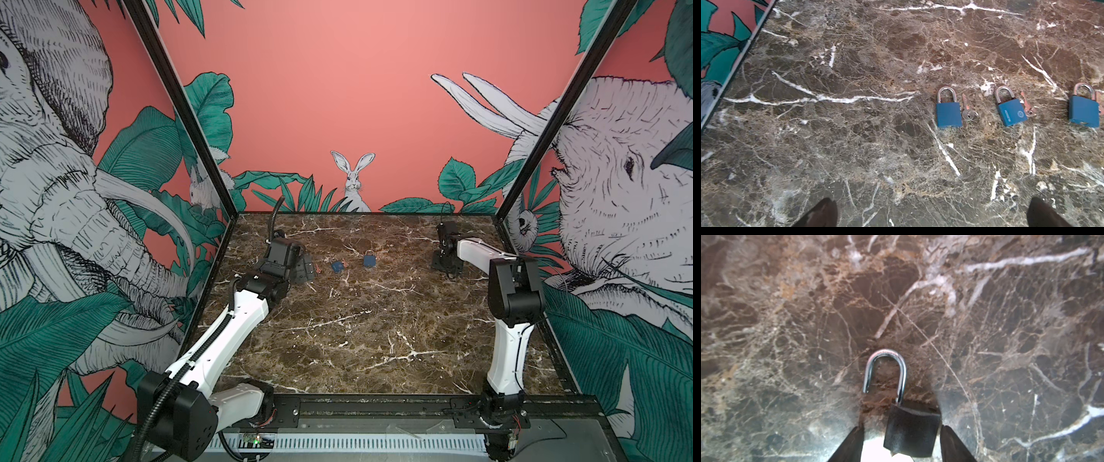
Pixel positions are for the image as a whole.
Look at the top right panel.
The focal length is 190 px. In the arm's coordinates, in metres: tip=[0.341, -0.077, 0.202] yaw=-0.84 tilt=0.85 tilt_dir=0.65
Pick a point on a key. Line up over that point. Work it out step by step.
Key: pixel (968, 110)
Spot straight below the gripper: (916, 191)
Gap right in the image ≈ 0.080 m
Gap up in the image ≈ 0.111 m
Image right, in the arm's axes = (cos(yaw), sin(yaw)) = (cos(-0.84), sin(-0.84)) = (0.667, -0.745)
Image up, in the arm's axes = (-sin(yaw), cos(yaw)) = (0.745, 0.667)
Move = gap right · image right + gap up · image up = 0.080 · (0.667, -0.745) + 0.111 · (0.745, 0.667) = (0.136, 0.014) m
Target = tip + move = (0.341, -0.077) + (0.136, 0.014) = (0.477, -0.063) m
Length of the move = √(0.136² + 0.014²) = 0.137 m
Lined up to begin with (within 0.02 m)? 0.137 ≥ 0.02, so no
